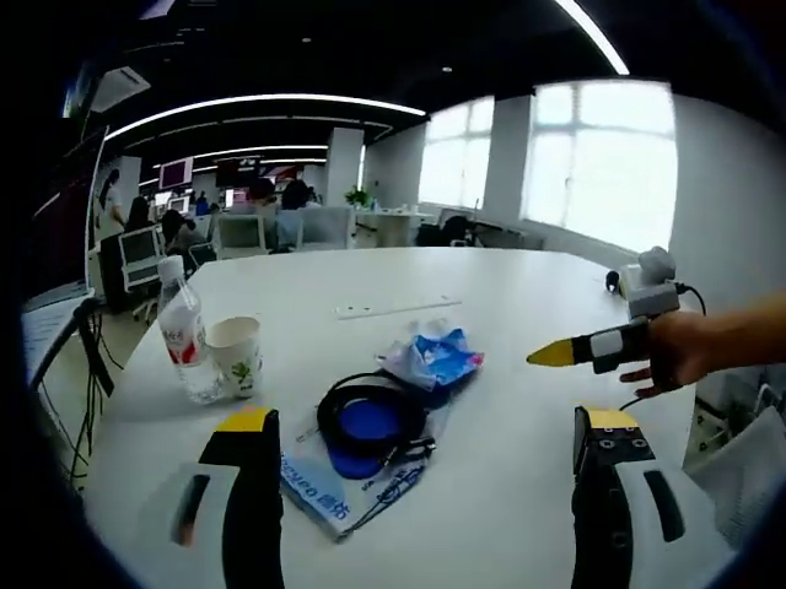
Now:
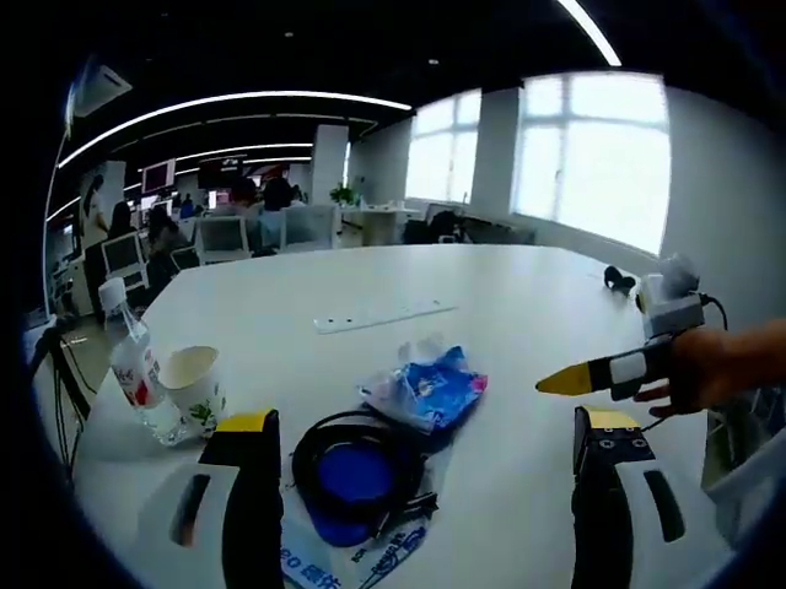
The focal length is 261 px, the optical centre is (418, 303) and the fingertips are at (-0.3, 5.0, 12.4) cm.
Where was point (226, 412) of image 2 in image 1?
[261, 374]
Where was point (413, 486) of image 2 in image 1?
[416, 431]
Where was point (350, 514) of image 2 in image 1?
[363, 450]
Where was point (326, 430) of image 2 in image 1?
[346, 388]
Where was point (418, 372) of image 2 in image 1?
[424, 344]
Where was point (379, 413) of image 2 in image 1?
[392, 375]
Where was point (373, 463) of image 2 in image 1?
[384, 412]
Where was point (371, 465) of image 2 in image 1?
[382, 414]
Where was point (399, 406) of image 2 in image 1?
[409, 368]
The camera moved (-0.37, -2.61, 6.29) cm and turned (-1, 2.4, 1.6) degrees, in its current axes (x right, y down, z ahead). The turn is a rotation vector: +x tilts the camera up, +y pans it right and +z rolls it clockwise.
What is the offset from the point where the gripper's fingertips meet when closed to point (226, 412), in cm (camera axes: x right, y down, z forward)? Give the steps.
Match in image 1: (261, 374)
Lens distortion: too large to triangulate
Depth ≈ 20.0 cm
Right of the camera ≈ -20.1 cm
Down from the camera ≈ 11.5 cm
Offset = (right, down, depth) - fingertips = (-20.1, 11.5, 20.0) - (-0.3, 5.0, 12.4) = (-19.8, 6.5, 7.6) cm
Between the fingers? no
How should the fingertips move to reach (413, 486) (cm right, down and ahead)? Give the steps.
Match in image 1: (416, 431)
Lens distortion: too large to triangulate
Depth ≈ 17.0 cm
Right of the camera ≈ -0.4 cm
Down from the camera ≈ 14.6 cm
Offset = (right, down, depth) - fingertips = (-0.4, 14.6, 17.0) - (-0.3, 5.0, 12.4) = (-0.1, 9.6, 4.6) cm
Between the fingers? no
